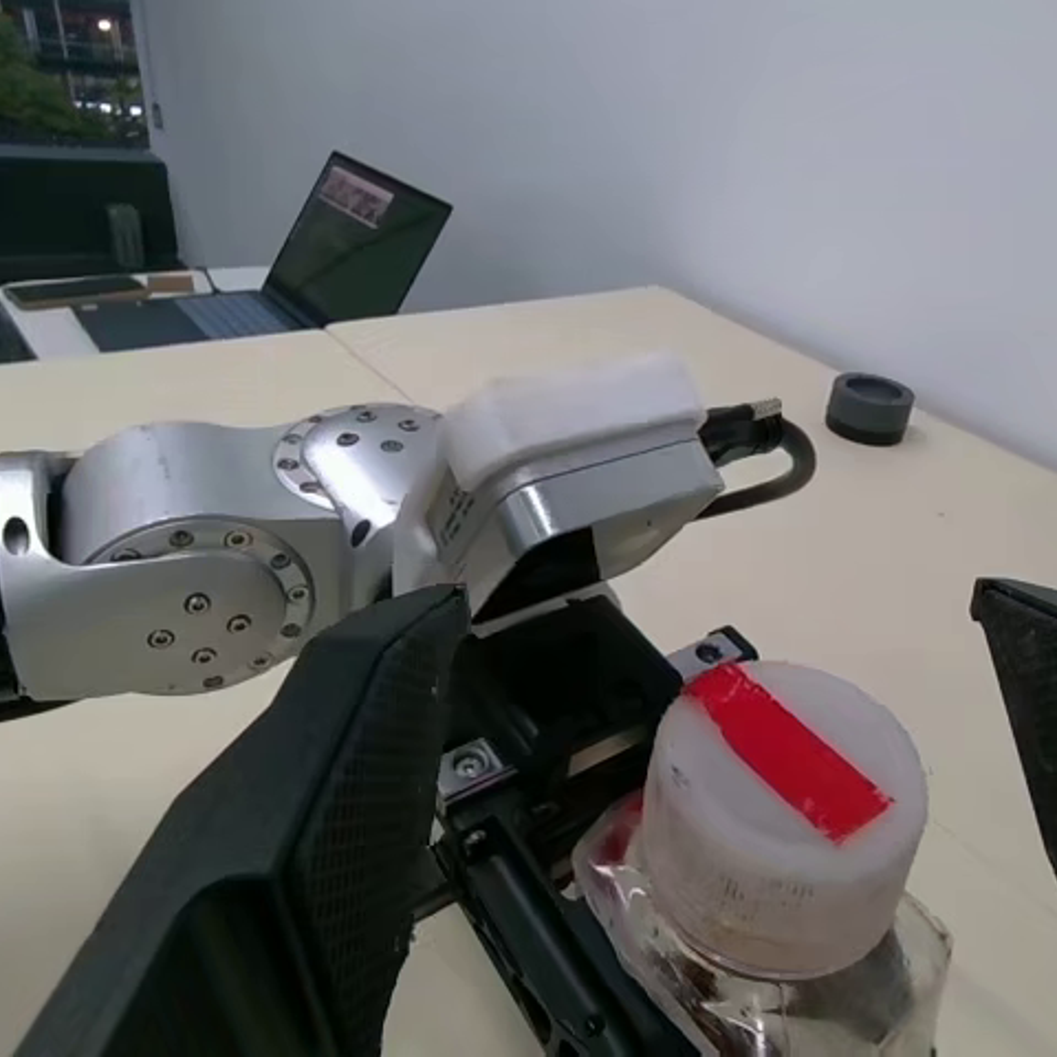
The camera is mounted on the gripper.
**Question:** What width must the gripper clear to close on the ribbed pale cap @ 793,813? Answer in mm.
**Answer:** About 39 mm, judging by the image.

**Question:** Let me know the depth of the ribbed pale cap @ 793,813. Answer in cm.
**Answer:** It's roughly 11.4 cm from the lens.

